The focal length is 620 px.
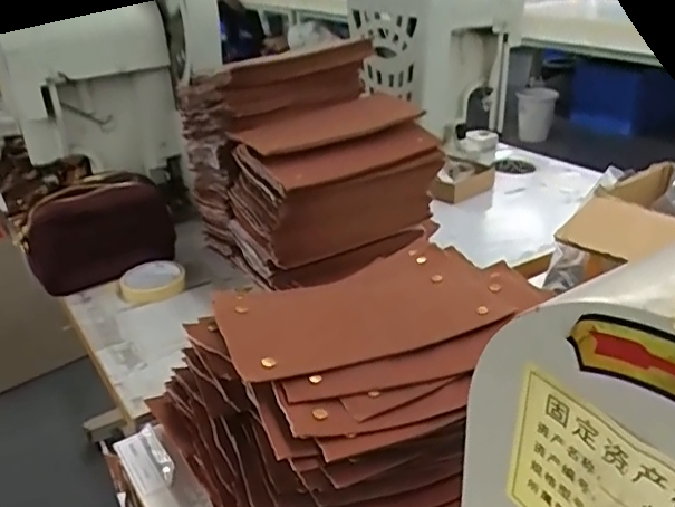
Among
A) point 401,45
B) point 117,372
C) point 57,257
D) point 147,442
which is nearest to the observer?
point 147,442

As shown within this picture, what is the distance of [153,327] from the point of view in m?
0.836

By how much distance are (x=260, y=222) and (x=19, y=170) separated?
22.33 inches

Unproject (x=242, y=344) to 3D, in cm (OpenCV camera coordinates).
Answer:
(-8.1, 7.8, 53.4)

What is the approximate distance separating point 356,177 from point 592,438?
61.9 centimetres

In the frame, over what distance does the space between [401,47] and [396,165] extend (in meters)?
0.426

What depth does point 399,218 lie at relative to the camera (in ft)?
2.781

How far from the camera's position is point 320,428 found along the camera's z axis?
1.457 feet

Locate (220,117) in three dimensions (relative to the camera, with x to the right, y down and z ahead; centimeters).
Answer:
(-14.8, -17.1, 78.5)

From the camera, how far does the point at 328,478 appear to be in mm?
441

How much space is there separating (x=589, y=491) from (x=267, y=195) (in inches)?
23.83

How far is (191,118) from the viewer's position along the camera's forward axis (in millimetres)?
852

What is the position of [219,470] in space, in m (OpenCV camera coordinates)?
(-0.096, 0.177, 0.507)

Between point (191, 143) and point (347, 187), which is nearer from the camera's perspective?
point (347, 187)

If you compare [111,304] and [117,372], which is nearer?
[117,372]

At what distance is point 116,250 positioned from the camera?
2.788 ft

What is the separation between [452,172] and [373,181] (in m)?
0.427

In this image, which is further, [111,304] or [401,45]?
[401,45]

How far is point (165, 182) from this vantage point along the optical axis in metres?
1.021

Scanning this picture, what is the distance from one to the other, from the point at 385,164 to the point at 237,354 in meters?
0.344

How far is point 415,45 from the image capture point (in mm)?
1105

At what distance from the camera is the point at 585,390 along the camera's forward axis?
0.147m

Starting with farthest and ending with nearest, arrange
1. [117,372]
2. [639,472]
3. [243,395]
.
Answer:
[117,372], [243,395], [639,472]
